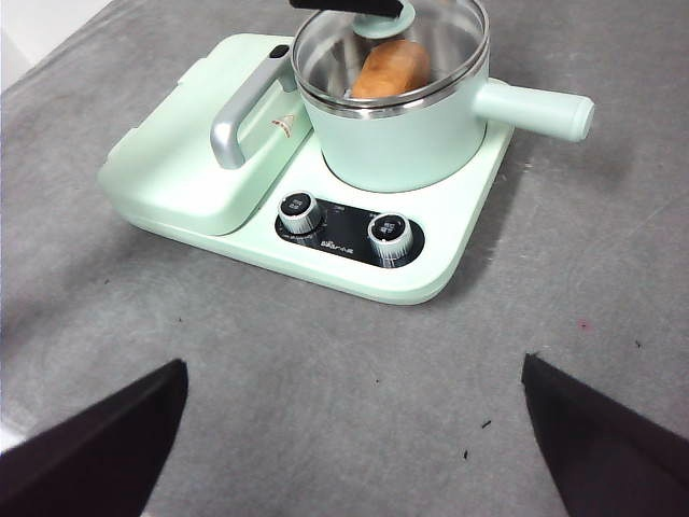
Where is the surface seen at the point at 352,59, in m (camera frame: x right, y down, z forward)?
(0.000, -0.166, 0.409)

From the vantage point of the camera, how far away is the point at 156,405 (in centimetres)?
10.6

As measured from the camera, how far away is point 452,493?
0.321 meters

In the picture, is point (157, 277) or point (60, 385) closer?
point (60, 385)

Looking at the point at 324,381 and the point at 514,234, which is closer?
the point at 324,381

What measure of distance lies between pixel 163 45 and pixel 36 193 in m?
0.316

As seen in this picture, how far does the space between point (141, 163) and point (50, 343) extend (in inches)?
7.67

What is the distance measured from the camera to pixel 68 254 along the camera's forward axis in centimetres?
53.7

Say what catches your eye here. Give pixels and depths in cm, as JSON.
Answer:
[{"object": "orange-brown potato", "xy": [390, 66], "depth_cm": 37.8}, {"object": "steamer", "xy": [398, 136], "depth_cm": 36.3}]

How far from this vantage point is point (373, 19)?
1.197ft

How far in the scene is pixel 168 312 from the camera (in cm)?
46.0

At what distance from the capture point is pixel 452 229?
0.378 m

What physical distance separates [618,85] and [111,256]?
0.561 meters

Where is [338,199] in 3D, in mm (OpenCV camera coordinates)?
(-13, -50, 422)

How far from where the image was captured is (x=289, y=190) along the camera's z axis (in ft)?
1.446

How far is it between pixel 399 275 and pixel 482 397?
107 millimetres

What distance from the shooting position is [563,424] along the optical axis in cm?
10.0

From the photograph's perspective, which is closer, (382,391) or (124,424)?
(124,424)
